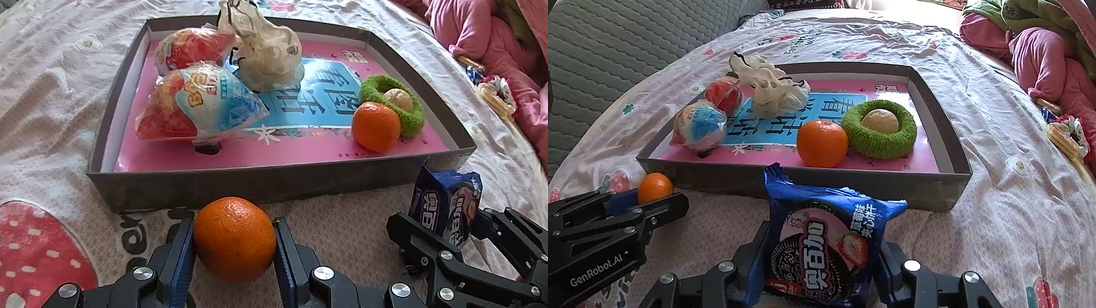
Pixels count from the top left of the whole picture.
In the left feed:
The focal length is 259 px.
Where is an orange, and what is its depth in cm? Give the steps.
Position in the image: (235, 239)
Opposite edges: (194, 240), (276, 240)
Size in pixels = 276 - 194 = 82 px
Real size ~ 3.3 cm
Depth = focal length * real size / size in pixels = 259 * 3.3 / 82 = 10.4 cm
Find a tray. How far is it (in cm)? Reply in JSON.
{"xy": [261, 183], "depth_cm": 13.7}
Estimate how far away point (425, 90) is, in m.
0.22
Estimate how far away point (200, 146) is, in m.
0.18
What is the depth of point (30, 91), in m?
0.19
